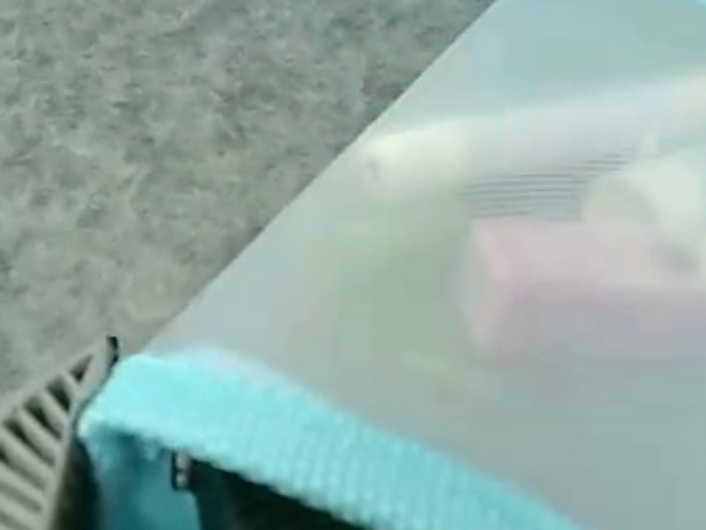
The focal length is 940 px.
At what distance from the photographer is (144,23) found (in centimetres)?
25.2

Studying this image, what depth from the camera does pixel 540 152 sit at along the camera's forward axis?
0.768 ft

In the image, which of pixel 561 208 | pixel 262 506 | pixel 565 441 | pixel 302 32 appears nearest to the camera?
pixel 262 506

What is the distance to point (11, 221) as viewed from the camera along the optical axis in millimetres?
212

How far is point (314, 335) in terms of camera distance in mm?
197

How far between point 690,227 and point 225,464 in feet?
0.513

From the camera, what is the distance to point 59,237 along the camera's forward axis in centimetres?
21.1

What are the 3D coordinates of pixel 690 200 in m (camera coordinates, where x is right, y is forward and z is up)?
(0.078, 0.231, 0.015)

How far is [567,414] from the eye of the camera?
0.641 feet

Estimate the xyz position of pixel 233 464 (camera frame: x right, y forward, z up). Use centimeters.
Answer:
(-1.3, 10.2, -2.2)

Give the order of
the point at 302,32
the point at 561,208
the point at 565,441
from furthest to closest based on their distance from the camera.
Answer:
1. the point at 302,32
2. the point at 561,208
3. the point at 565,441

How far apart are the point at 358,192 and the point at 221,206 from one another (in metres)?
0.033

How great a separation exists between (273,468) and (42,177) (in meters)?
0.143

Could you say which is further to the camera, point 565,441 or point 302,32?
point 302,32

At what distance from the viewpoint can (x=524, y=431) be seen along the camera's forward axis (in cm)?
19.2

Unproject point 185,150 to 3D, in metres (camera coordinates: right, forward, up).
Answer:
(-0.042, 0.231, 0.029)

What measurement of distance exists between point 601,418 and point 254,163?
0.099m

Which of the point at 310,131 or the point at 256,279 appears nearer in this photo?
the point at 256,279

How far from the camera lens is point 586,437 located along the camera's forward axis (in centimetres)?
19.3

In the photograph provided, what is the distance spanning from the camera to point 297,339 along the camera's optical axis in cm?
19.6

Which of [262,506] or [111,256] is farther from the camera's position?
[111,256]

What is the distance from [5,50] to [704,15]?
190 millimetres

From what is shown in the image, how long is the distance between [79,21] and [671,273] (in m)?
0.162
